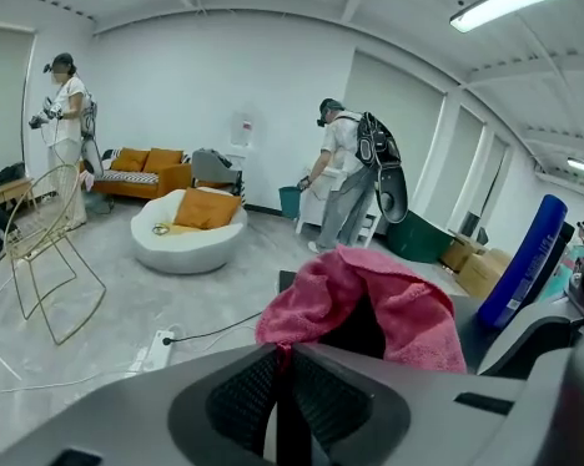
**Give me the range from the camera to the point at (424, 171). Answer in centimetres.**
263.4 cm.

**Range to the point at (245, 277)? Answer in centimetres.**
135.9 cm.

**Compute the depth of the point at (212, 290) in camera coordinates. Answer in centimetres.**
114.7 cm.

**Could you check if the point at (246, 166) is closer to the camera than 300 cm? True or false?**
True.

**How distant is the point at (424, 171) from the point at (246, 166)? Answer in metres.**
2.757 m.

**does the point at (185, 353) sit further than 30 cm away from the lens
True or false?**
True.

